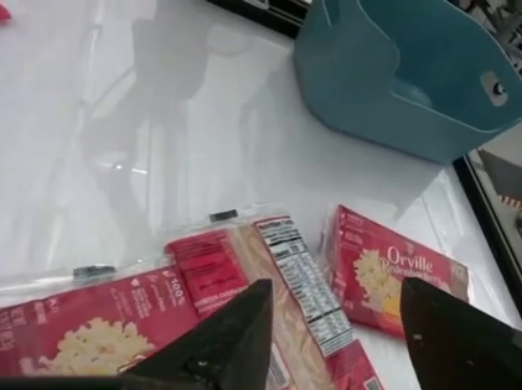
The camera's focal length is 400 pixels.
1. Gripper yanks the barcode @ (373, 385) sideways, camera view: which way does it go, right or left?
Left.
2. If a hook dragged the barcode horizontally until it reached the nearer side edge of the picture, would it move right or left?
Right.
